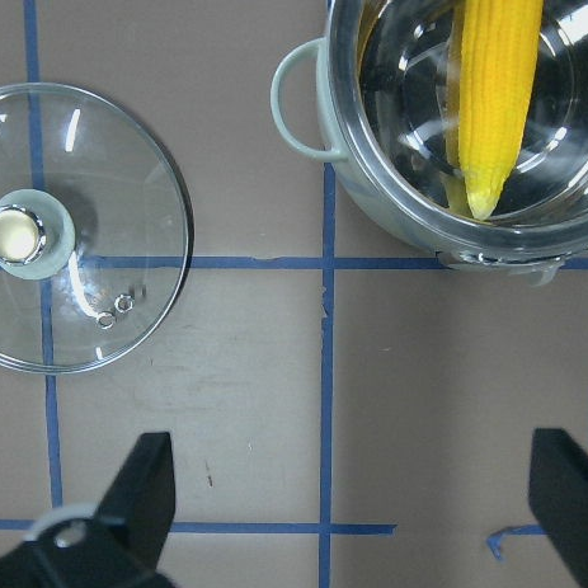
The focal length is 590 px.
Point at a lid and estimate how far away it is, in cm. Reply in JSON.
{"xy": [47, 208], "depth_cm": 44.3}
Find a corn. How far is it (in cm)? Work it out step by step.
Location: (502, 28)
Endpoints: (460, 106), (527, 110)
Size in pixels = sqrt((527 - 460)**2 + (110 - 106)**2) = 67 px
Real size ~ 4.3 cm
Distance = focal length * real size / size in pixels = 590 * 4.3 / 67 = 37.9 cm
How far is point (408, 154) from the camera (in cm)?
43.1
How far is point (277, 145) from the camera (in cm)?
46.5
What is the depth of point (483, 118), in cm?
38.8
